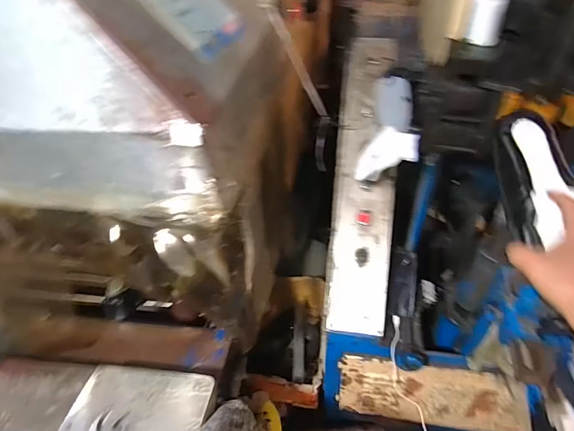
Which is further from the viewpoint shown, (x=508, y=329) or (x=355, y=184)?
(x=355, y=184)

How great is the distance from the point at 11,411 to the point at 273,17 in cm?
87.8

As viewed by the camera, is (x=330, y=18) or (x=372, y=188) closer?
(x=372, y=188)

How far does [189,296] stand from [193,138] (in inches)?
18.56

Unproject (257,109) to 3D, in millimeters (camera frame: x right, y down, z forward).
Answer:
(-56, -205, 745)

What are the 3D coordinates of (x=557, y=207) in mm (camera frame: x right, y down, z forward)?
(330, -10, 448)

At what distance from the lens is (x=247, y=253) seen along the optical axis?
742 mm

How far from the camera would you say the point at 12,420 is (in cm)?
64.7

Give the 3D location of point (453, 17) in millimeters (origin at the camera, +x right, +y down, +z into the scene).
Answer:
(286, -339, 642)

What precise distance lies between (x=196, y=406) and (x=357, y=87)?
802mm

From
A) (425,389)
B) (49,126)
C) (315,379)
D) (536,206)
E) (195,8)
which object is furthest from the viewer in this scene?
(315,379)

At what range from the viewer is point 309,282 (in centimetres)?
135.3

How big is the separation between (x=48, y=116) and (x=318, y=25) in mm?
1897

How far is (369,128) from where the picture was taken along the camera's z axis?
0.896 meters

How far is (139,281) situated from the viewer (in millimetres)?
906

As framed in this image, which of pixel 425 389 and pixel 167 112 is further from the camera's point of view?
pixel 425 389

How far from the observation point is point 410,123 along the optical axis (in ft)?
2.692

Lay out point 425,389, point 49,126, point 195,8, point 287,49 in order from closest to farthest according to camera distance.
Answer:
point 49,126 < point 195,8 < point 287,49 < point 425,389

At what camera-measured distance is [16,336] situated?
84.8 cm

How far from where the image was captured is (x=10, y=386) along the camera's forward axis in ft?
2.315

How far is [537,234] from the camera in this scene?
1.495 ft

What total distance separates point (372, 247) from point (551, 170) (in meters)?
0.460

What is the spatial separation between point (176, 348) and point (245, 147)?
44.3 cm
